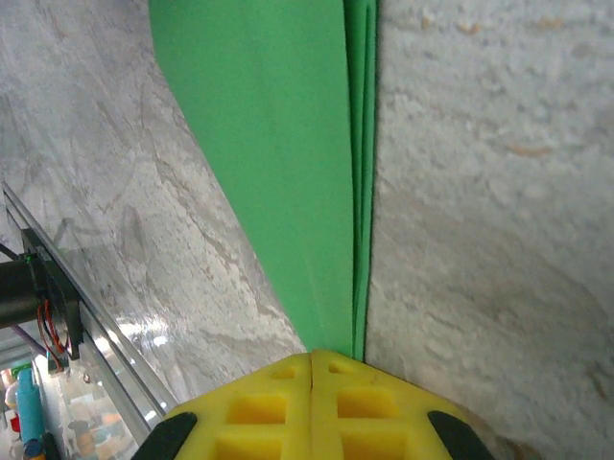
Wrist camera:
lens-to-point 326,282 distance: 3.3 inches
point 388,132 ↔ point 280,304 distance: 2.2 inches
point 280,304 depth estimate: 4.1 inches
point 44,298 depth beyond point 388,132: 11.2 inches
